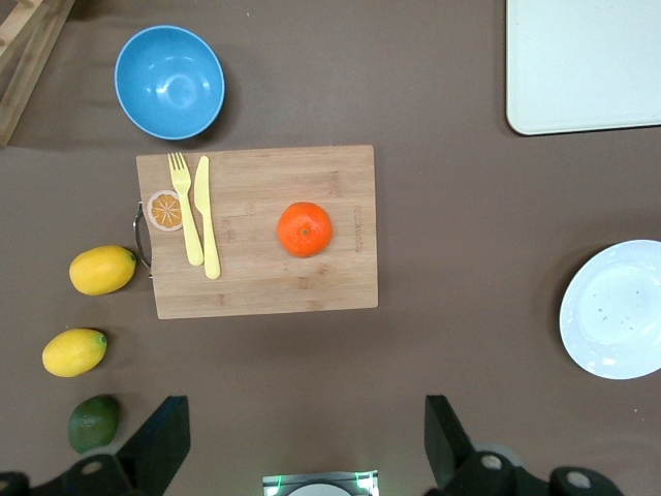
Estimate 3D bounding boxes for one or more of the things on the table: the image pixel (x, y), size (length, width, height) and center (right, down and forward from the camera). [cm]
blue bowl: [169, 82], [13.4, 12.7, 5.1], [-20.6, -21.2, 53.0] cm
yellow lemon: [102, 270], [7.7, 6.2, 5.7], [-31.1, 2.7, 56.3] cm
yellow lemon: [72, 352], [7.4, 6.2, 5.8], [-36.4, 14.5, 58.0] cm

